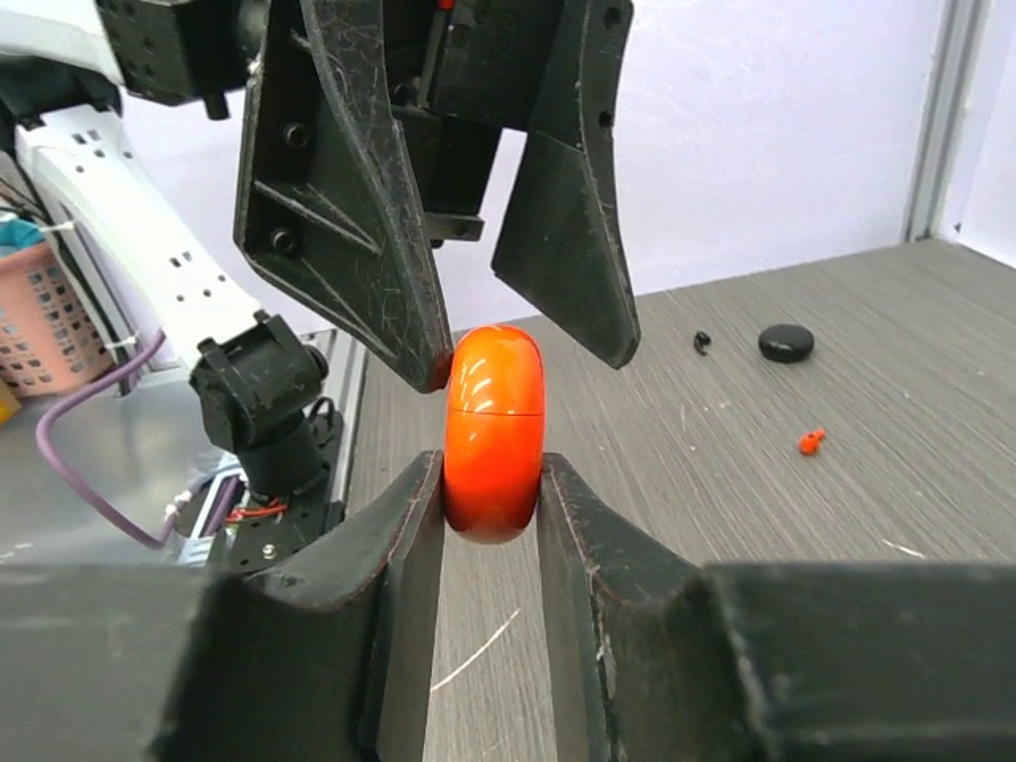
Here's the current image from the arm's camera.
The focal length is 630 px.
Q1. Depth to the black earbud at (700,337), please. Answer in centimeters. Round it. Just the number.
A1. 63

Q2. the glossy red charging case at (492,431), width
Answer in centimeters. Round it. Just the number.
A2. 2

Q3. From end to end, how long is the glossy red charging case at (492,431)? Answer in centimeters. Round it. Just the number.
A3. 4

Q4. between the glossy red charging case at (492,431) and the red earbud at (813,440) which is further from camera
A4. red earbud

